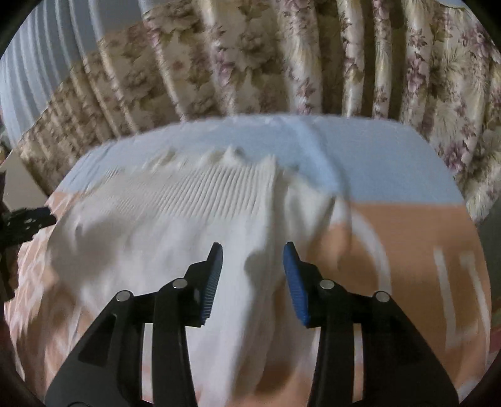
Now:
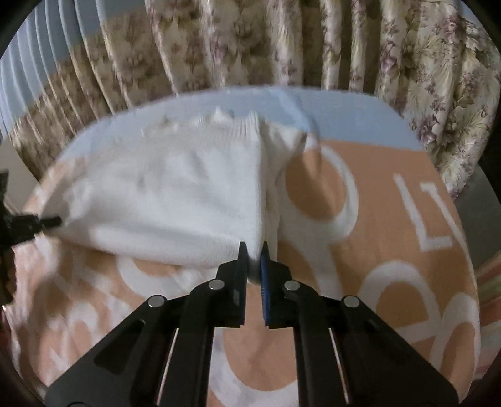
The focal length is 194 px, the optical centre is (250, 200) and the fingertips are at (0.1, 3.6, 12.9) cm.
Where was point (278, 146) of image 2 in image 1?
[294, 222]
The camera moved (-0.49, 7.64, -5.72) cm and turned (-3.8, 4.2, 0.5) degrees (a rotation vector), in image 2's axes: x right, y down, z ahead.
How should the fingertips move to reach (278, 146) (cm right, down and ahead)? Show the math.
Match in image 1: (294, 222)
Lens distortion: small
Without the rotation = (294, 222) rotated by (3.8, -4.2, -0.5) degrees = (279, 209)
Disparity in y = 209 - 146 = 63 px
Pixels from centre = 209 - 200 = 9 px
Depth = (focal length × move down - pixels from centre × move ahead) / disparity = (194 × 7.64 - 9 × (-5.72)) / 63 = (1482.16 - (-51.48)) / 63 = 1533.64 / 63 = 24.3 cm
Right of the camera ≈ 3.5 cm
Down from the camera ≈ -7.0 cm
From the fingertips = (right, down, depth) - fingertips = (3.5, -7.0, 24.3) - (0.1, 3.6, 12.9) = (3.4, -10.6, 11.4) cm
Is that point where the fingertips would close? no
